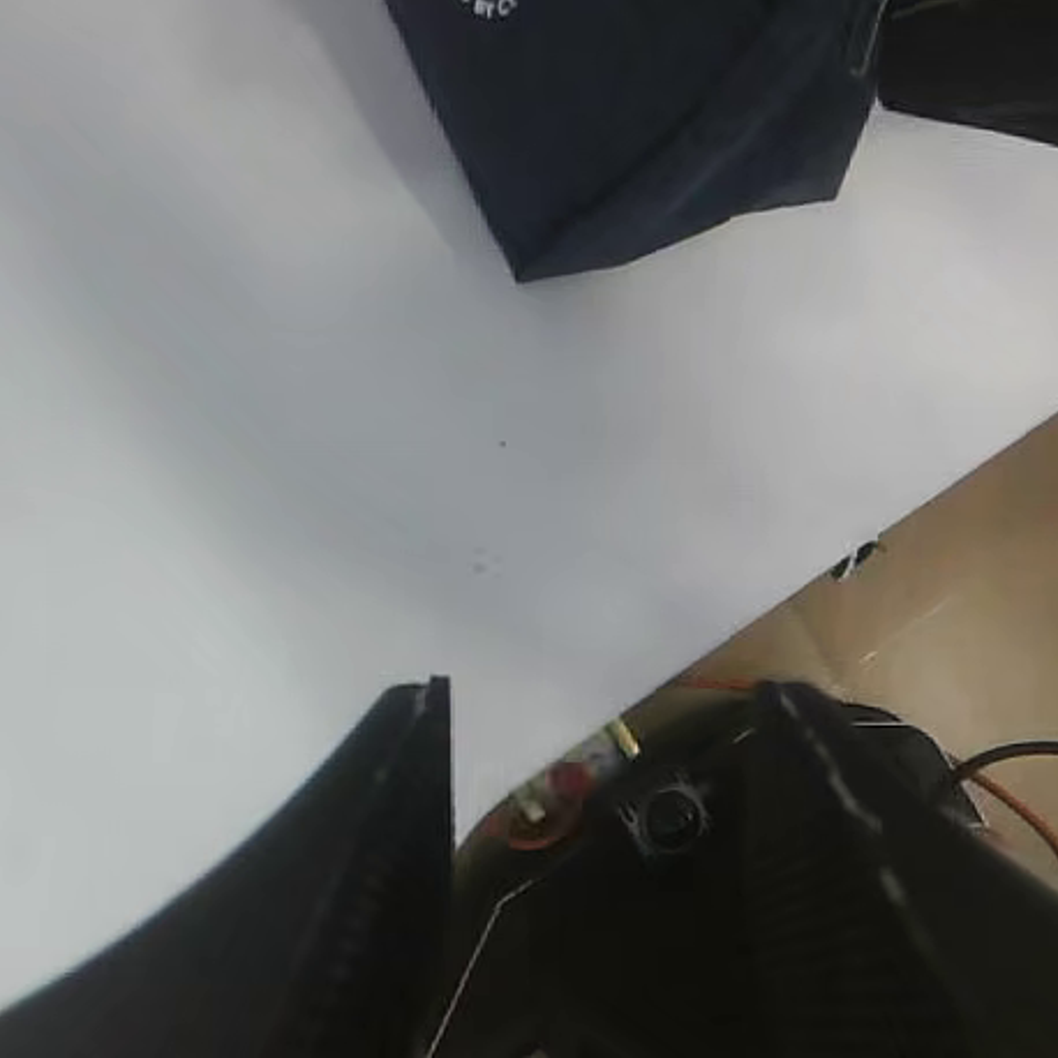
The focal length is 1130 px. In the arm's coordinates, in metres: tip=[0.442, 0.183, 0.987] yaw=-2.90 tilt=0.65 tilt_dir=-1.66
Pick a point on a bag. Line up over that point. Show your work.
Bag: pixel (629, 88)
Where the gripper would land: (402, 748)
Gap right in the image: about 0.038 m
Gap up in the image: about 0.162 m
Image right, in the arm's axes = (cos(yaw), sin(yaw)) = (cos(-2.90), sin(-2.90)) = (-0.971, -0.239)
Image up, in the arm's axes = (-sin(yaw), cos(yaw)) = (0.239, -0.971)
Move = gap right * image right + gap up * image up = 0.038 * (-0.971, -0.239) + 0.162 * (0.239, -0.971) = (0.002, -0.166) m
Goal = tip + move = (0.442, 0.183) + (0.002, -0.166) = (0.444, 0.017) m
Distance to move = sqrt(0.002^2 + (-0.166)^2) = 0.166 m
Lined up before moving (within 0.02 m)? 0.166 >= 0.02, so no
